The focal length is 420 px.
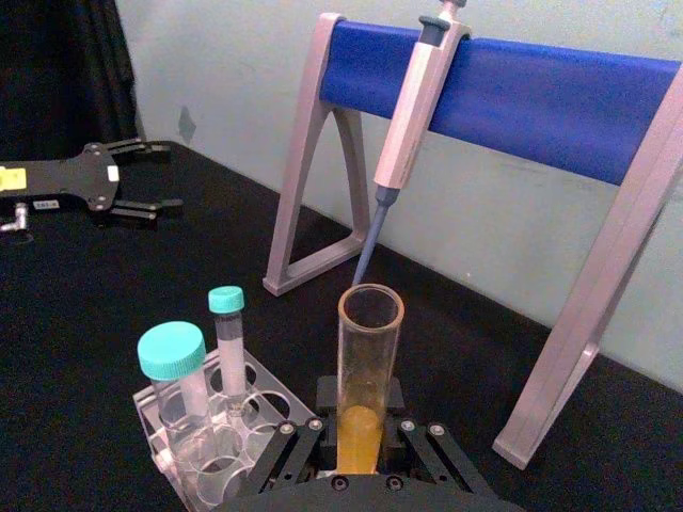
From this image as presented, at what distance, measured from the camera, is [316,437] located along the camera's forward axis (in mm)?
131

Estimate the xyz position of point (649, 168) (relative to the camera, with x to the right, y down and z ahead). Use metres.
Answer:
(0.167, -0.048, 0.224)

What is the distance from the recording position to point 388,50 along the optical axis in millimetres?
330

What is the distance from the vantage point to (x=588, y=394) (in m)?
0.364

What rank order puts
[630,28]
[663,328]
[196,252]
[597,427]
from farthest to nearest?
[196,252] > [663,328] > [597,427] > [630,28]

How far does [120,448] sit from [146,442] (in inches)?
0.72

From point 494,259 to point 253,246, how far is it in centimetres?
29.2

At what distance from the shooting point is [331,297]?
1.518ft

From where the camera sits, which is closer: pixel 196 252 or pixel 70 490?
pixel 70 490

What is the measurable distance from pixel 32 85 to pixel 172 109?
0.904 ft

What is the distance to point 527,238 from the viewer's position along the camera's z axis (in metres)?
0.424

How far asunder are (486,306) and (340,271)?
0.555 feet

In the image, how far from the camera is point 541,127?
26.3 centimetres

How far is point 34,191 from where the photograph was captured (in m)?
0.349

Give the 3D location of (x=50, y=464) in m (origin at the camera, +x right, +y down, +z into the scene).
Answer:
(-0.201, 0.146, 0.291)

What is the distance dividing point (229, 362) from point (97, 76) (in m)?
0.852

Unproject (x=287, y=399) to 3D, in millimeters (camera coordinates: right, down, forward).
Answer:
(-32, 90, 264)

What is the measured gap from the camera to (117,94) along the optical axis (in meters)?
0.895

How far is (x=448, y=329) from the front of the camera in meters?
0.427

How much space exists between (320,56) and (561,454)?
0.379 meters

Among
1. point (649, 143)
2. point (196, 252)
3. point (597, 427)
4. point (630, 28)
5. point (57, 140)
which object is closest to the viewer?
point (649, 143)

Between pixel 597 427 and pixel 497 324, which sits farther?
pixel 497 324

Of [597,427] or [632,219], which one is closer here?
[632,219]
